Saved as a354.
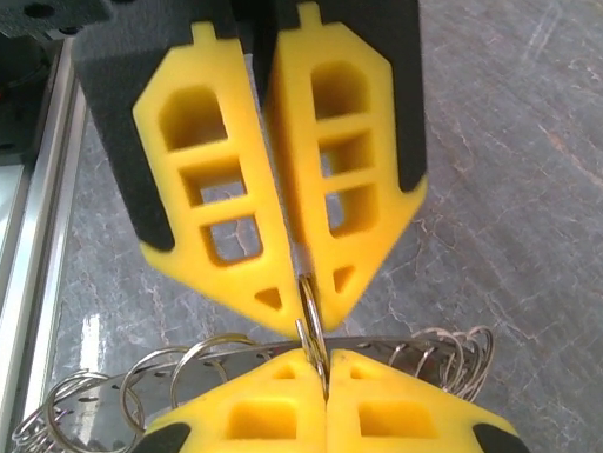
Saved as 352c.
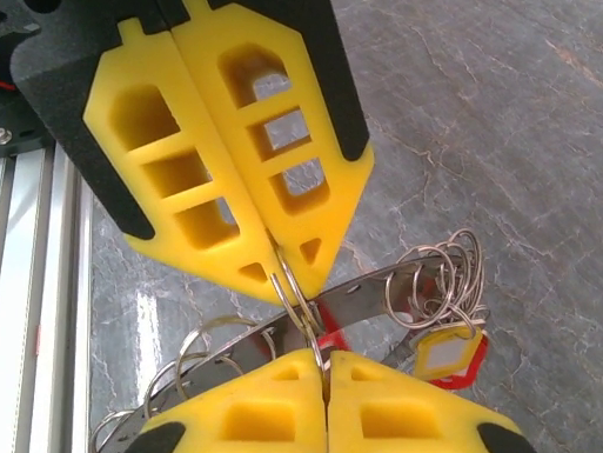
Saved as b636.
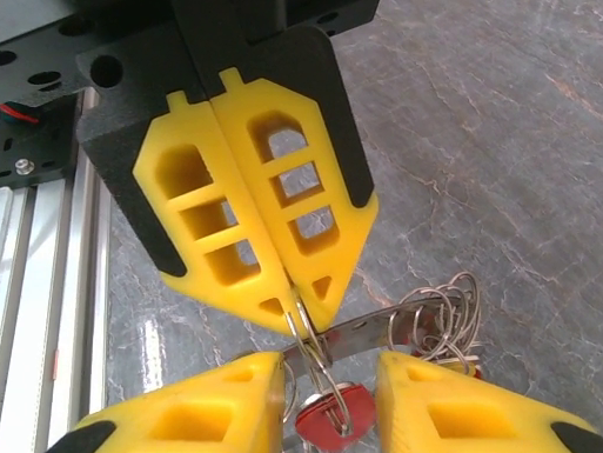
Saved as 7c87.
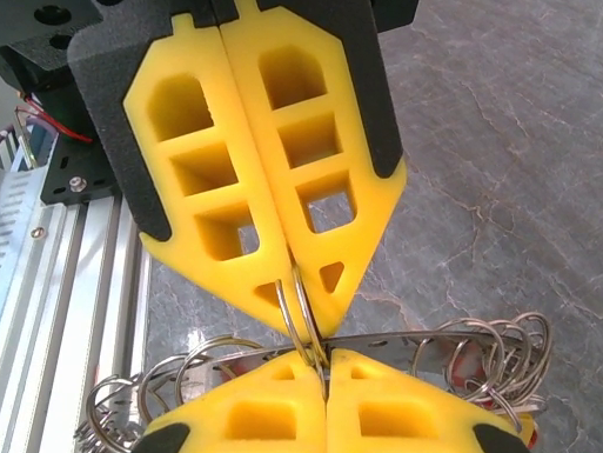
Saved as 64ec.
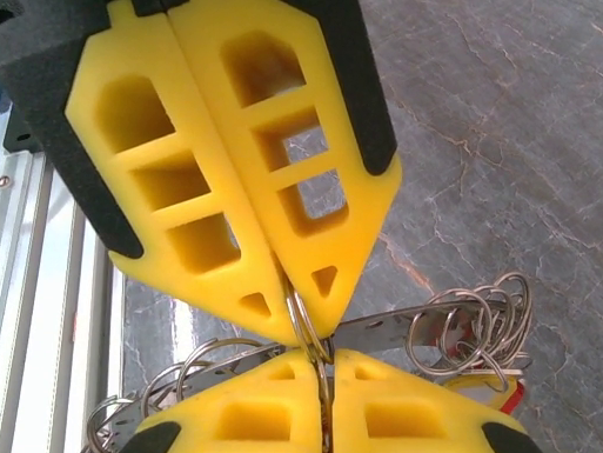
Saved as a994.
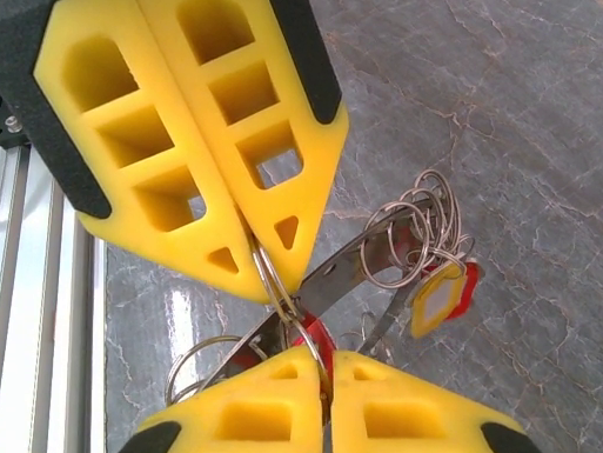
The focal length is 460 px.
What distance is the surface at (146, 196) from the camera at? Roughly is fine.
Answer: Approximately 8 cm.
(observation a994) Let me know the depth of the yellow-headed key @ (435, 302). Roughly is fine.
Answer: Approximately 15 cm.
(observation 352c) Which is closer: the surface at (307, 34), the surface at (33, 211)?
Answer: The surface at (307, 34).
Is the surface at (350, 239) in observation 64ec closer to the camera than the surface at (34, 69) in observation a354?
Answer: Yes.
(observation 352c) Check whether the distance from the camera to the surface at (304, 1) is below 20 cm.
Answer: Yes.
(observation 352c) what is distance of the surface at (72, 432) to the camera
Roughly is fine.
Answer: Approximately 26 cm.
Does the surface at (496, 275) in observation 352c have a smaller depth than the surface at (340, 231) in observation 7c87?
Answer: No.
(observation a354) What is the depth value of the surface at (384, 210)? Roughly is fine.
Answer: Approximately 9 cm.
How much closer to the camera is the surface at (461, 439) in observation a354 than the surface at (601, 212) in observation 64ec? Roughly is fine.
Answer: 21 cm.
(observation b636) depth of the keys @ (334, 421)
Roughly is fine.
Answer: Approximately 12 cm.
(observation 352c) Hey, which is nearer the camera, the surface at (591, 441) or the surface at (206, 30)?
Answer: The surface at (206, 30).
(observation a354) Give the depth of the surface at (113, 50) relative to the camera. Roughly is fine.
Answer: Approximately 7 cm.
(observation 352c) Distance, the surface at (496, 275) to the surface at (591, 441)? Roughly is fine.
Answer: Approximately 10 cm.
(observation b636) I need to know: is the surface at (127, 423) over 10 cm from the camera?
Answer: No.
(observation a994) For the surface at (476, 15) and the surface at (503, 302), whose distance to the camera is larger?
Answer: The surface at (476, 15).
